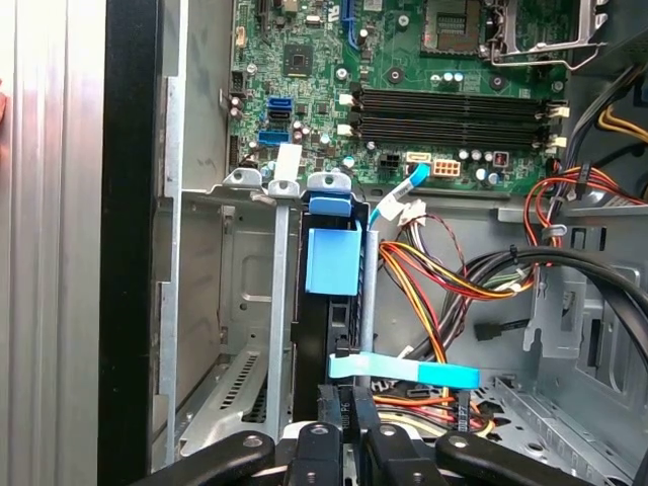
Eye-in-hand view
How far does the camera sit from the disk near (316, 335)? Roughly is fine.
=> 17 centimeters
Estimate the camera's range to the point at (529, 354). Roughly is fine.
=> 32 centimeters
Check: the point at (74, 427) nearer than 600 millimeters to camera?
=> yes
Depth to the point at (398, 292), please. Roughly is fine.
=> 32 centimeters
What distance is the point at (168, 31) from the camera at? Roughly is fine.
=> 14 centimeters
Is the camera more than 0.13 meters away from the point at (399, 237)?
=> yes
